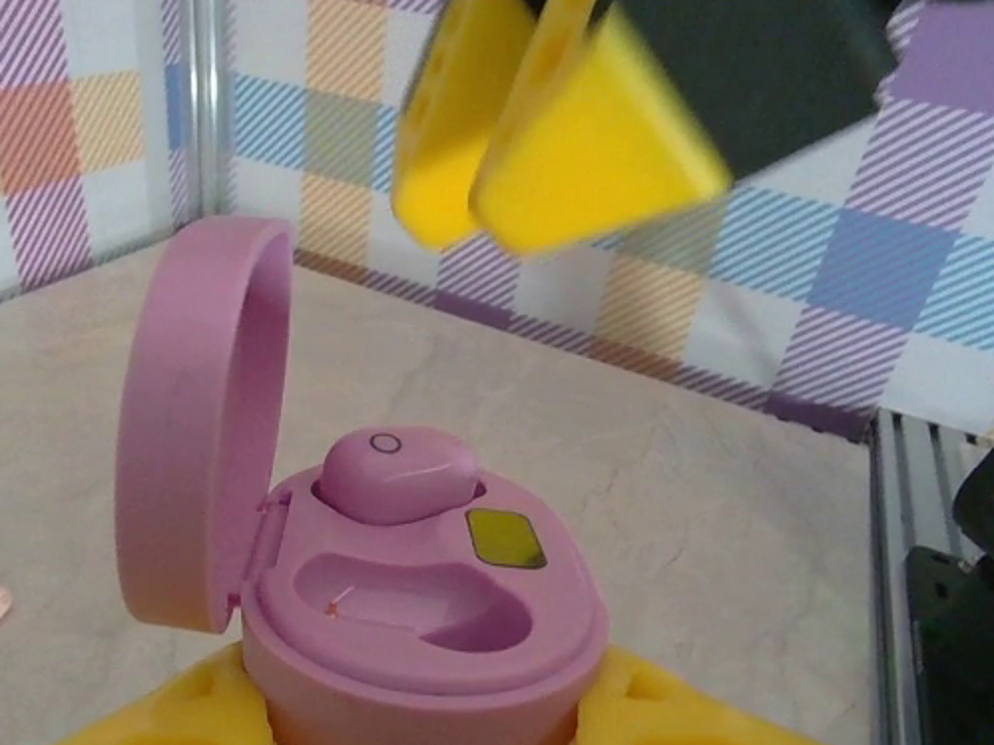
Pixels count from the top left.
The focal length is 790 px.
What is the true length of the small pink earbud at (385, 475), not its size in pixels? Use centimeters.
=> 2.1 cm
